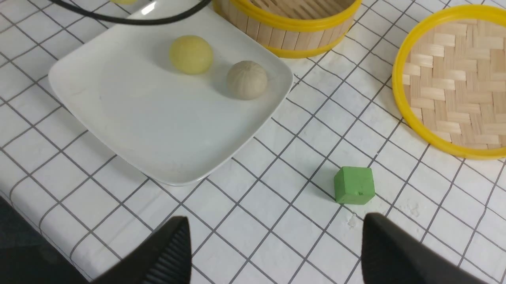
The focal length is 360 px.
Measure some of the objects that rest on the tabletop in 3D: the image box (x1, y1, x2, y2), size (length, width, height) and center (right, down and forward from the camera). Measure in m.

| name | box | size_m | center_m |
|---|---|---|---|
| green cube | [334, 166, 375, 205] | [0.037, 0.035, 0.037] | [0.112, 0.053, 0.408] |

